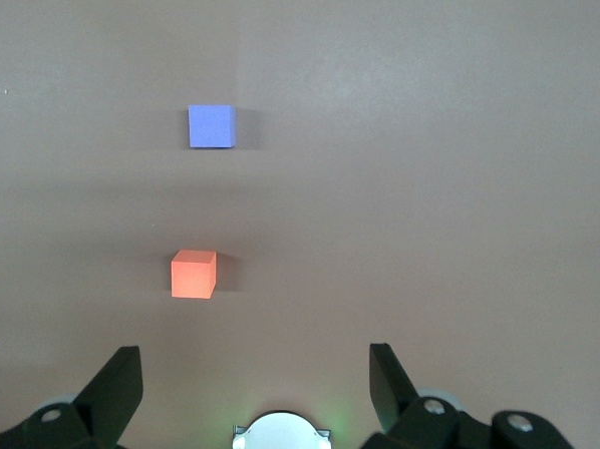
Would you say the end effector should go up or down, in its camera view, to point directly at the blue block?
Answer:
up
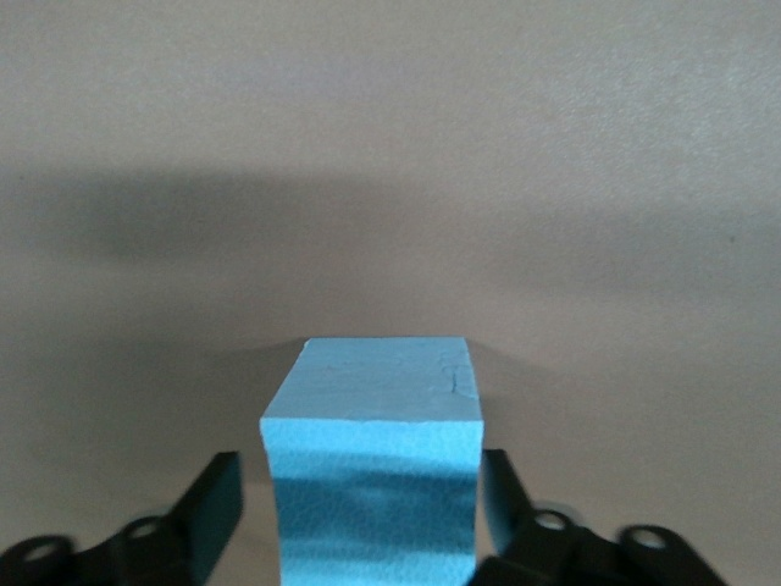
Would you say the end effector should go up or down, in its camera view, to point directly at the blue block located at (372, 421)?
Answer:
up
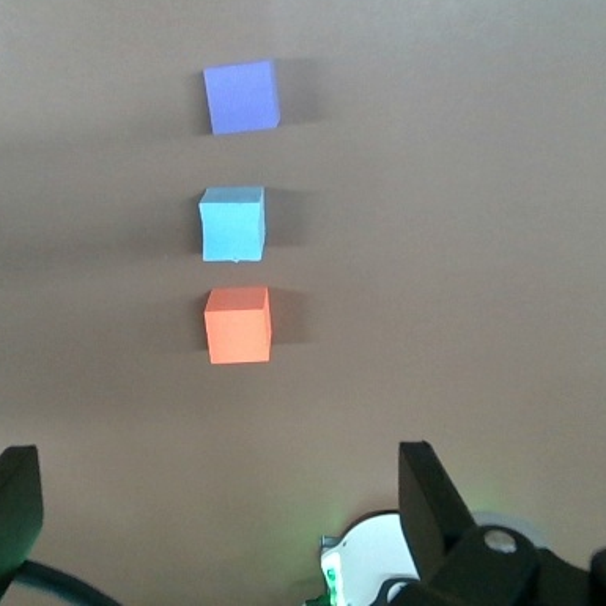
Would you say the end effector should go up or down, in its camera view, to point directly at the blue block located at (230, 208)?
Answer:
up
